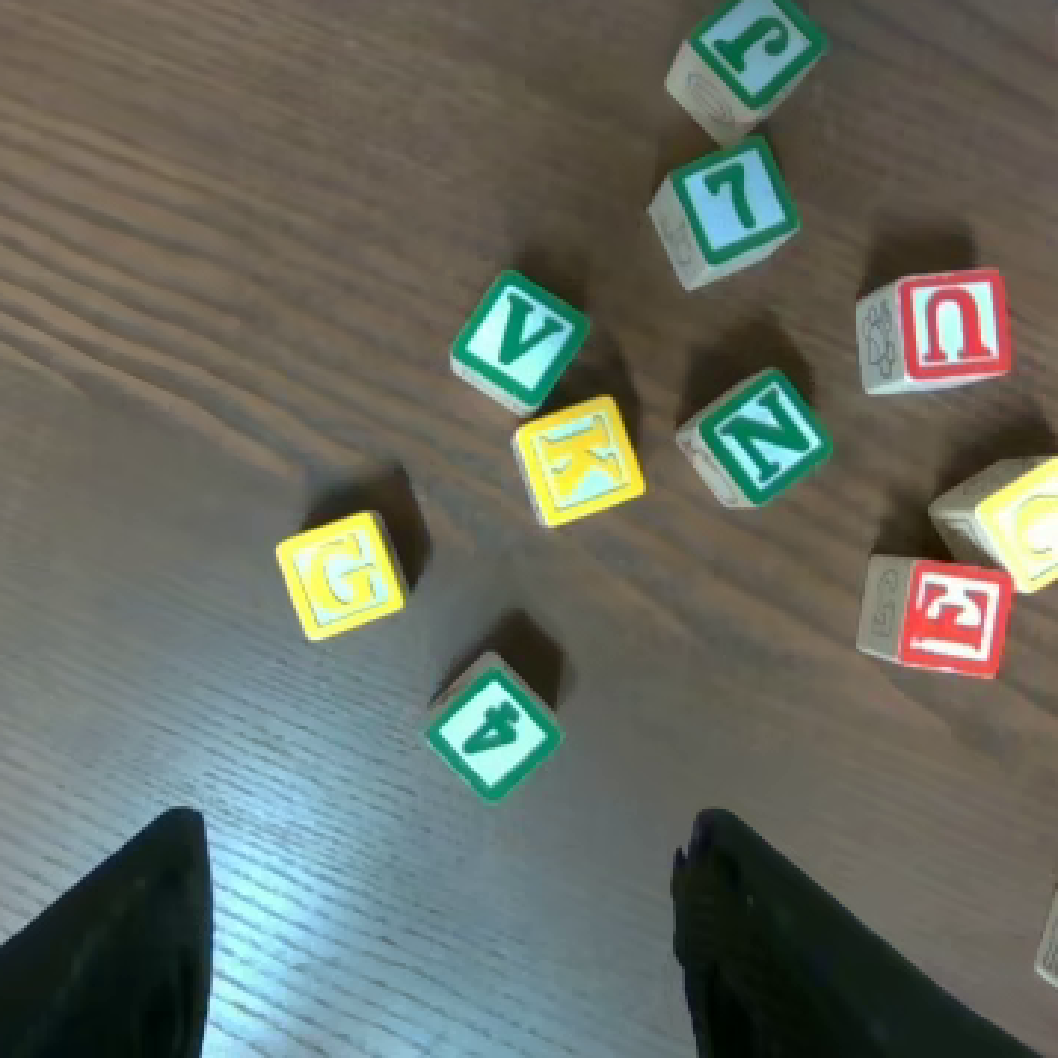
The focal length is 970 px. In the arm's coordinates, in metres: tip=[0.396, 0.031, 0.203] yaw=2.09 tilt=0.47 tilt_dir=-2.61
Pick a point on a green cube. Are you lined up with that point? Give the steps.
Green cube: pixel (493, 733)
Going straight down, the gripper lands at: (437, 645)
Offset right in the image ≈ 0.016 m
Offset up in the image ≈ -0.021 m
Image right, in the arm's axes = (cos(yaw), sin(yaw)) = (cos(2.09), sin(2.09)) = (-0.496, 0.868)
Image up, in the arm's axes = (-sin(yaw), cos(yaw)) = (-0.868, -0.496)
Move = offset right × image right + offset up × image up = 0.016 × (-0.496, 0.868) + (-0.021) × (-0.868, -0.496) = (0.010, 0.024) m
Target = tip + move = (0.396, 0.031) + (0.010, 0.024) = (0.406, 0.055) m
Length of the move = √(0.010² + 0.024²) = 0.026 m
Lined up (within 0.02 m)? 0.026 ≥ 0.02, so no
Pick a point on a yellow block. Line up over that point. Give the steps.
Yellow block: pixel (333, 558)
Going straight down, the gripper lands at: (437, 645)
Offset right in the image ≈ -0.030 m
Offset up in the image ≈ 0.029 m
Image right, in the arm's axes = (cos(yaw), sin(yaw)) = (cos(2.09), sin(2.09)) = (-0.496, 0.868)
Image up, in the arm's axes = (-sin(yaw), cos(yaw)) = (-0.868, -0.496)
Move = offset right × image right + offset up × image up = -0.030 × (-0.496, 0.868) + 0.029 × (-0.868, -0.496) = (-0.010, -0.040) m
Target = tip + move = (0.396, 0.031) + (-0.010, -0.040) = (0.386, -0.009) m
Length of the move = √((-0.010)² + (-0.040)²) = 0.041 m
Lined up before the move (within 0.02 m)? 0.041 ≥ 0.02, so no
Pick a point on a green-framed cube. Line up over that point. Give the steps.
Green-framed cube: pixel (526, 333)
Going straight down, the gripper lands at: (437, 645)
Offset right in the image ≈ 0.024 m
Offset up in the image ≈ 0.092 m
Image right, in the arm's axes = (cos(yaw), sin(yaw)) = (cos(2.09), sin(2.09)) = (-0.496, 0.868)
Image up, in the arm's axes = (-sin(yaw), cos(yaw)) = (-0.868, -0.496)
Move = offset right × image right + offset up × image up = 0.024 × (-0.496, 0.868) + 0.092 × (-0.868, -0.496) = (-0.092, -0.025) m
Target = tip + move = (0.396, 0.031) + (-0.092, -0.025) = (0.304, 0.006) m
Length of the move = √((-0.092)² + (-0.025)²) = 0.095 m
Lined up before the move (within 0.02 m)? 0.095 ≥ 0.02, so no
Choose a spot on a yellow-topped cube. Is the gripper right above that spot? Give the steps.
Yellow-topped cube: pixel (1017, 523)
Going straight down, the gripper lands at: (437, 645)
Offset right in the image ≈ 0.163 m
Offset up in the image ≈ 0.040 m
Image right, in the arm's axes = (cos(yaw), sin(yaw)) = (cos(2.09), sin(2.09)) = (-0.496, 0.868)
Image up, in the arm's axes = (-sin(yaw), cos(yaw)) = (-0.868, -0.496)
Move = offset right × image right + offset up × image up = 0.163 × (-0.496, 0.868) + 0.040 × (-0.868, -0.496) = (-0.116, 0.122) m
Target = tip + move = (0.396, 0.031) + (-0.116, 0.122) = (0.280, 0.153) m
Length of the move = √((-0.116)² + 0.122²) = 0.168 m
Lined up (within 0.02 m)? 0.168 ≥ 0.02, so no
